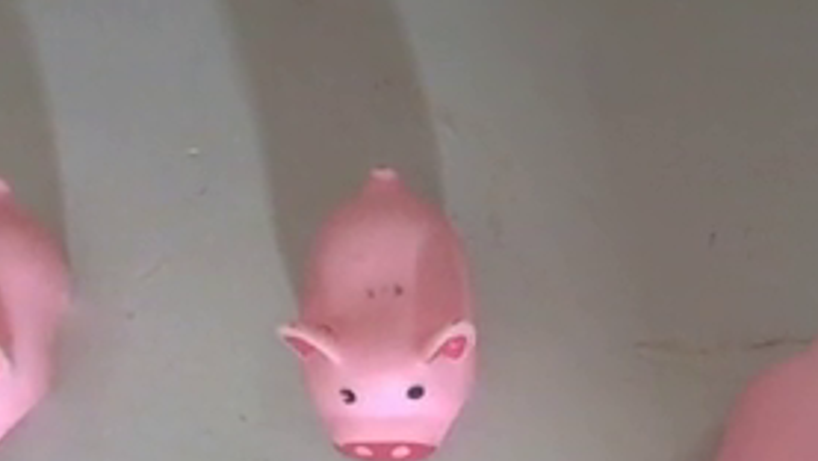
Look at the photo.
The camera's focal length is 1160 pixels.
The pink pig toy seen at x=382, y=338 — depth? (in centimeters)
19.3
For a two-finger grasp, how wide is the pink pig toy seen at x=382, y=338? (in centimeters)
3.2
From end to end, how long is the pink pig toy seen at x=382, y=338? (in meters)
0.045
